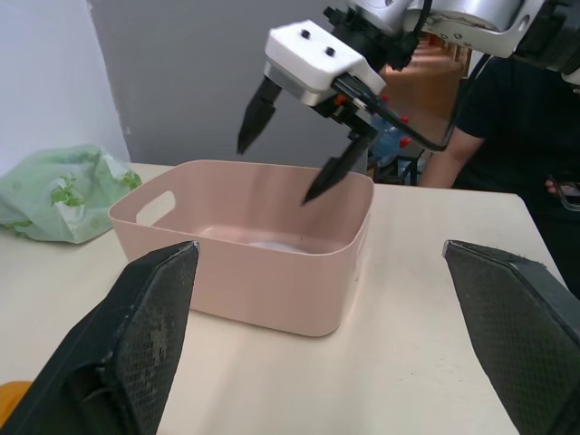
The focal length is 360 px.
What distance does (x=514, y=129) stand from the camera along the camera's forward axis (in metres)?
0.817

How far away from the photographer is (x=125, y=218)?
1.204ft

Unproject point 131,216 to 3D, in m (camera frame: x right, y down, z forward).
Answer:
(-0.168, 0.000, 0.378)

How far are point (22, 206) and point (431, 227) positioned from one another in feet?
1.714

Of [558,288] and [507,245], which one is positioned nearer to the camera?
[558,288]

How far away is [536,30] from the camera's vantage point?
9.62 inches

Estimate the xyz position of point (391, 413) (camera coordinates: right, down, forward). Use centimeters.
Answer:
(7.1, 13.8, 24.9)

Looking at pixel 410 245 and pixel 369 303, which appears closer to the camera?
pixel 369 303

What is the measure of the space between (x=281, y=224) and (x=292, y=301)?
165 mm

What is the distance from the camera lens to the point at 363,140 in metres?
0.261

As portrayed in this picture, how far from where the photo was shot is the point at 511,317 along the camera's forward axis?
0.235ft

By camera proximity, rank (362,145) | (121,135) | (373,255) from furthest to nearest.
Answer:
(121,135) > (373,255) > (362,145)

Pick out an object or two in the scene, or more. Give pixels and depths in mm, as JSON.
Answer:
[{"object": "person", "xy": [517, 109], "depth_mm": 803}]

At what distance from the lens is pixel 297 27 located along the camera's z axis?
0.217m

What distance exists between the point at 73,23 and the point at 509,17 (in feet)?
2.473

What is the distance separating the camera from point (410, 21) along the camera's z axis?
25.9 cm

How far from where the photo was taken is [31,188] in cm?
46.0

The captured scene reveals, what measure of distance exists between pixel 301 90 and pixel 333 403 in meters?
0.217
